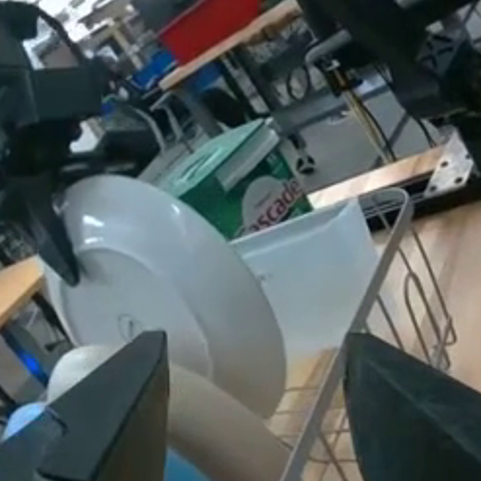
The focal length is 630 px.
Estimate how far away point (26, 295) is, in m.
2.19
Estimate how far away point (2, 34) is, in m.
0.44
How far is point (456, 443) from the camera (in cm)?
6.8
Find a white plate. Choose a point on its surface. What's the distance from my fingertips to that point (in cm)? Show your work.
Where the fingertips would meet: at (259, 357), depth ≈ 11.0 cm
White plate: at (170, 281), depth ≈ 37.7 cm
Ahead = object depth − fingertip depth = 37.7 − 11.0 = 26.7 cm
Right of the fingertips ≈ -2.8 cm
Down from the fingertips ≈ 0.1 cm
Straight-line distance = √(ahead² + right² + down²) = √(26.7² + (-2.8)² + 0.1²) = 26.8 cm
